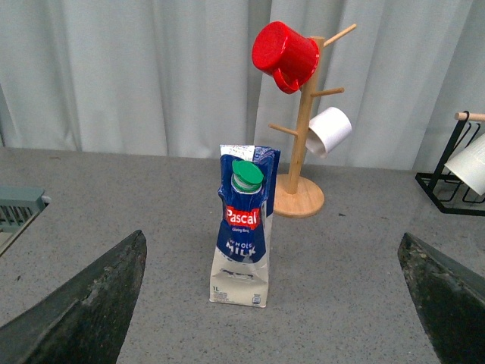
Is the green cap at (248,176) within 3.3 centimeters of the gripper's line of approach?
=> no
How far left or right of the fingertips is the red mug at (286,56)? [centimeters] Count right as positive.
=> 4.8
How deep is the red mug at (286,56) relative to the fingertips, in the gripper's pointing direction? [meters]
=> 0.342
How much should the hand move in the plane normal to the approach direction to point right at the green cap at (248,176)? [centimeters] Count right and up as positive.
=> [-0.4, -7.2]
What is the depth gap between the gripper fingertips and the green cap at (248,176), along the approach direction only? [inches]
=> 7.2
